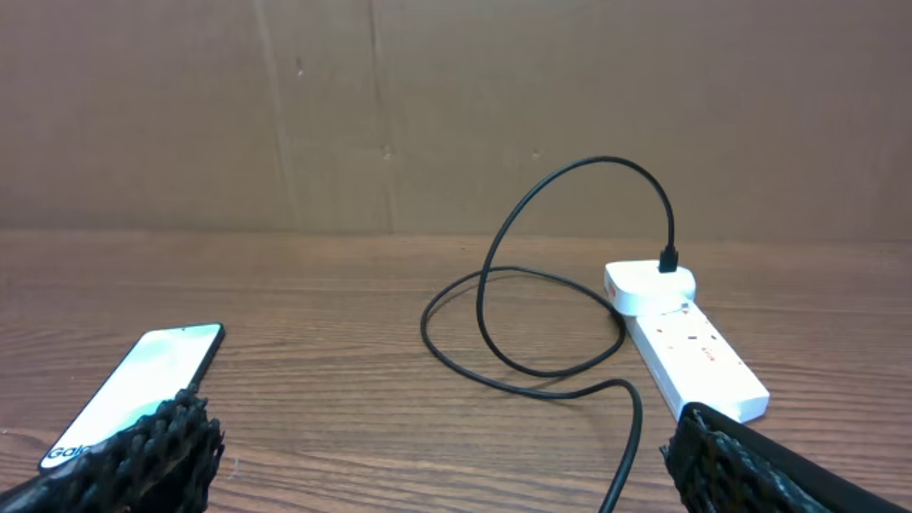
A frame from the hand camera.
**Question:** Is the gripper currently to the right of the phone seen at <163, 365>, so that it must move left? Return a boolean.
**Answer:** True

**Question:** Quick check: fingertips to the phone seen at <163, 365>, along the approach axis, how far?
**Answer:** Close to 244 millimetres.

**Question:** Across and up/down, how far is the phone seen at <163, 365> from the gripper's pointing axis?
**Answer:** It's 249 millimetres left and 178 millimetres down in the gripper's frame.

